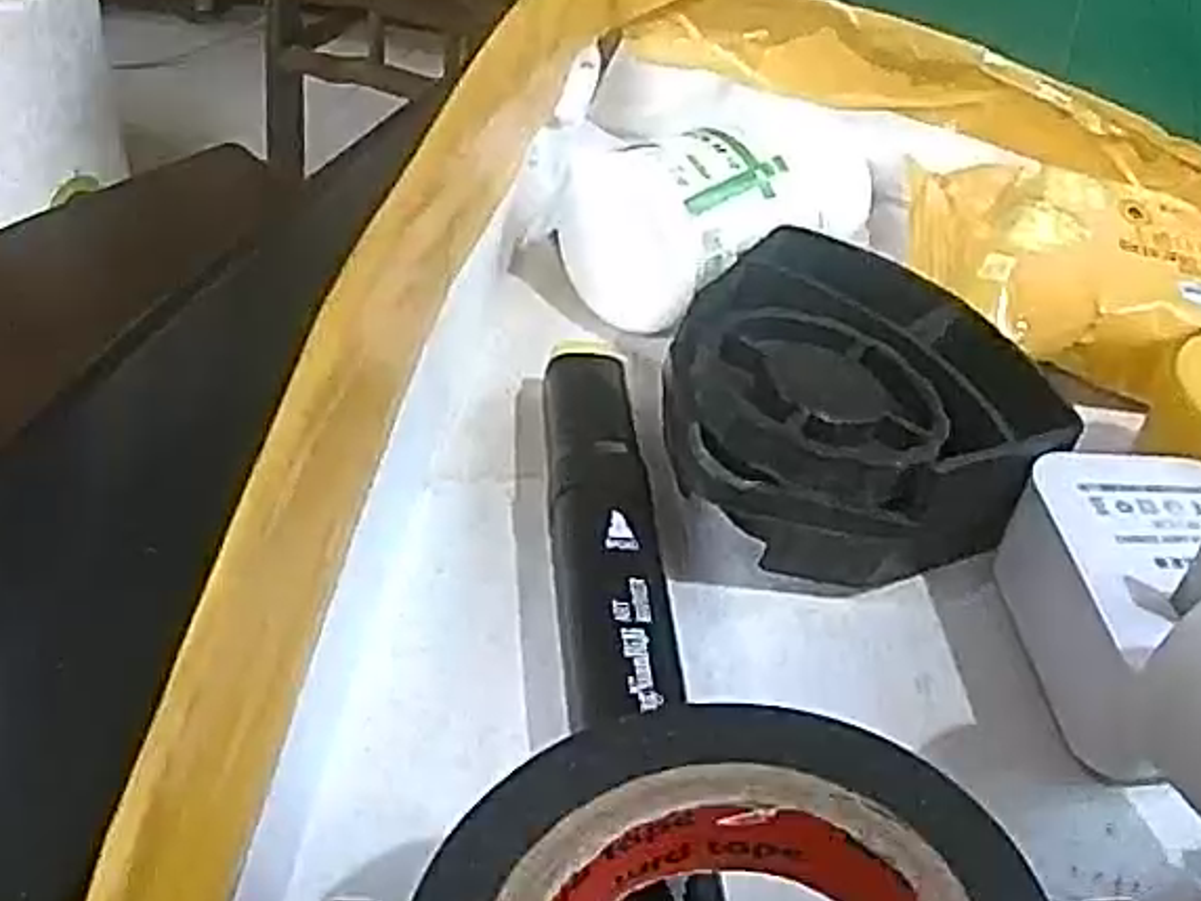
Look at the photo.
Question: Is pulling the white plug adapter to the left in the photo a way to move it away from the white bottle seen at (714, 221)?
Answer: no

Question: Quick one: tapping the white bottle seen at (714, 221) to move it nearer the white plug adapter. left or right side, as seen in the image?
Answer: left

